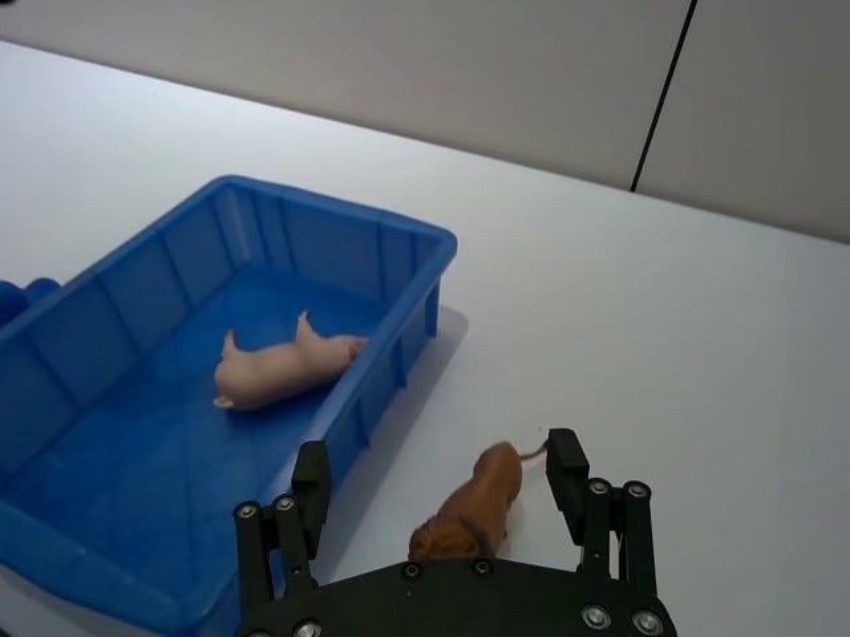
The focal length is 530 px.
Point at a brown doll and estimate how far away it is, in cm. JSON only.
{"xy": [468, 507], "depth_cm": 21.2}
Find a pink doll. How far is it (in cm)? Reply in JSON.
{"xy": [282, 373], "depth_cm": 29.3}
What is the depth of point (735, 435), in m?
0.304
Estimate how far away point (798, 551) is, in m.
0.255
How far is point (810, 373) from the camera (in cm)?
33.9
